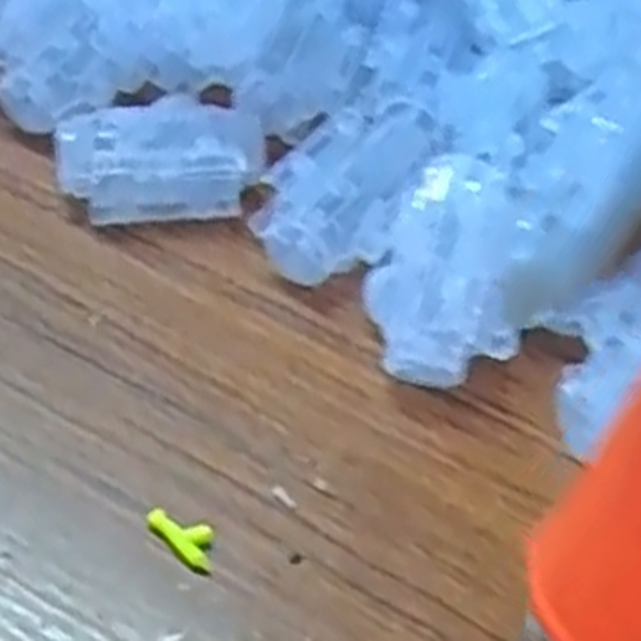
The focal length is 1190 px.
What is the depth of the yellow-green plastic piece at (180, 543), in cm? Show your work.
Edges: (145, 519), (212, 542)
Physical size ≈ 2.0 cm
Size in the image = √((212 - 145)² + (542 - 519)²) = 71 px
Depth = focal length × physical size / size in the image = 1190 × 2.0 / 71 = 33.5 cm
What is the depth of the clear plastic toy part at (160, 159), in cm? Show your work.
Edges: (55, 165), (265, 153)
Physical size ≈ 7.3 cm
Size in the image = √((265 - 55)² + (165 - 153)²) = 210 px
Depth = focal length × physical size / size in the image = 1190 × 7.3 / 210 = 41.4 cm
